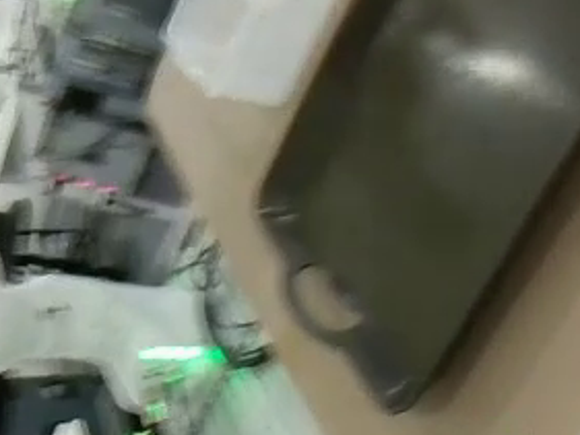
[request] Which is more close to camera, pixel x=19, y=297 or pixel x=77, y=34?
[reply] Of pixel x=19, y=297 and pixel x=77, y=34, the shallower in depth is pixel x=19, y=297.
[request] From the camera's point of view, is pixel x=228, y=370 more than 20 inches away?
[reply] yes
[request] closer one? pixel x=566, y=83 / pixel x=399, y=128
[reply] Between pixel x=566, y=83 and pixel x=399, y=128, the one closer to the camera is pixel x=566, y=83.
[request] I need to know which of pixel x=494, y=50 and pixel x=137, y=376 is farther from the camera.
[reply] From the camera's viewpoint, the farther of pixel x=494, y=50 and pixel x=137, y=376 is pixel x=137, y=376.
[request] How far are pixel x=494, y=50 and pixel x=228, y=370 from each other?
[reply] The Euclidean distance from pixel x=494, y=50 to pixel x=228, y=370 measures 25 inches.
